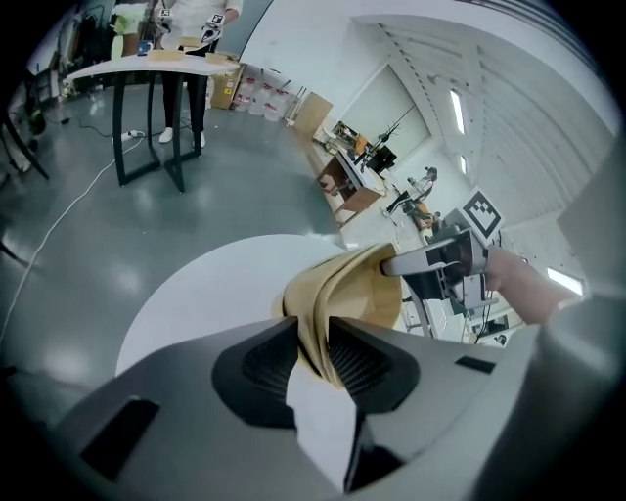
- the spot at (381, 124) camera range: 2.97 m
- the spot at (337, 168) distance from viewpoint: 1.57 m
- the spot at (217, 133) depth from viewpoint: 1.15 m
